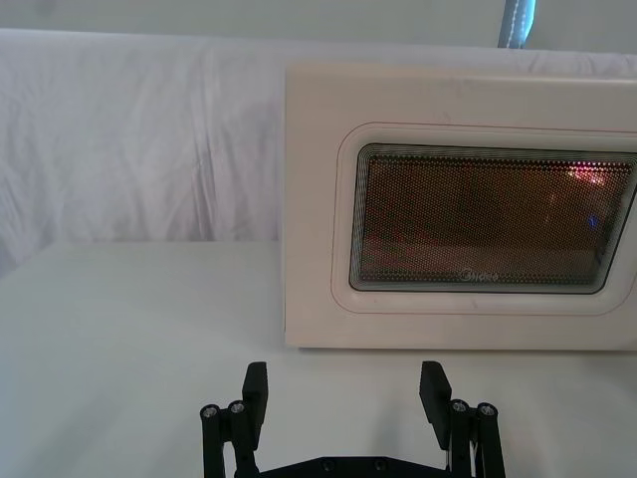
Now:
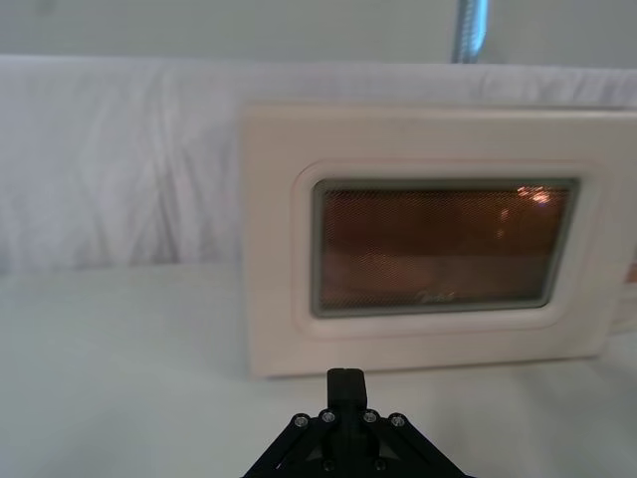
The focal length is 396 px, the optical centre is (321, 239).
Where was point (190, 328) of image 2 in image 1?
[224, 300]
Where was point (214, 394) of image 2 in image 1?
[247, 364]
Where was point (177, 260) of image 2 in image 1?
[212, 239]
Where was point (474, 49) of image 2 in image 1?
[521, 38]
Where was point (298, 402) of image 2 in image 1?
[332, 376]
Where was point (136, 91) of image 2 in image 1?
[180, 67]
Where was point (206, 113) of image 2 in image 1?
[246, 91]
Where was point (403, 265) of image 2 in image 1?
[448, 239]
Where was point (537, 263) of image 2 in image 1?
[593, 245]
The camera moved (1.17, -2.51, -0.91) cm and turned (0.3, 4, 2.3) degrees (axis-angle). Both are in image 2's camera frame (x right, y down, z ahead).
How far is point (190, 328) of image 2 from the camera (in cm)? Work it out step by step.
In image 1: (224, 300)
Lens distortion: small
With the camera's turn undone = (224, 300) rotated by (-0.3, -4, -2.3) degrees = (197, 308)
Shift in y = 308 - 328 = -20 px
Pixels from centre = 308 - 239 = 69 px
Depth = (focal length * move down - pixels from centre * move ahead) / shift = (396 * (-2.51) - 69 * (-0.91)) / (-20) = (-993.96 - (-62.79)) / (-20) = -931.17 / (-20) = 46.6 cm
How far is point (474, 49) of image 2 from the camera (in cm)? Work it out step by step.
In image 1: (521, 38)
Lens distortion: small
With the camera's turn undone = (521, 38) rotated by (-0.3, -4, -2.3) degrees = (479, 40)
Shift in y = 40 - 49 = -9 px, too small to triangulate
Estimated depth: about 88.8 cm
